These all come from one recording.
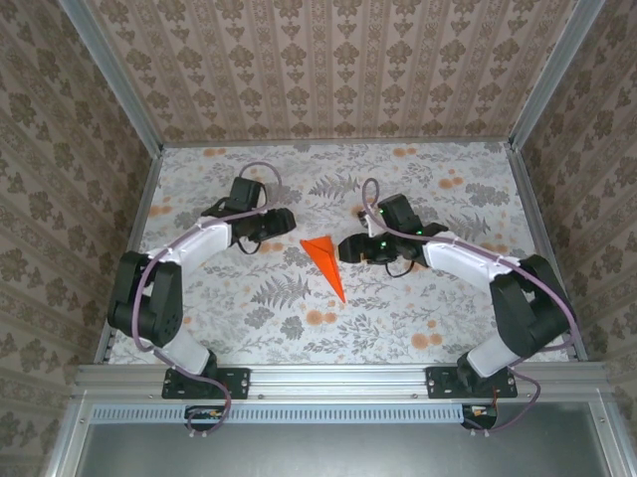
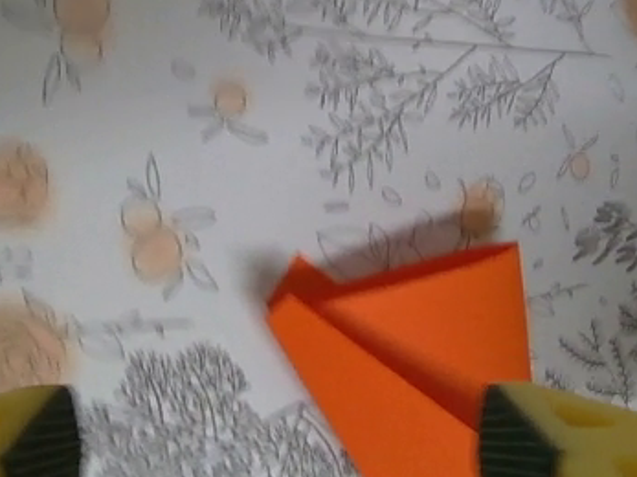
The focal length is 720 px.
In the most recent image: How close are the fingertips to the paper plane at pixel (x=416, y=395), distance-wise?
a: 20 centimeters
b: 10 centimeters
b
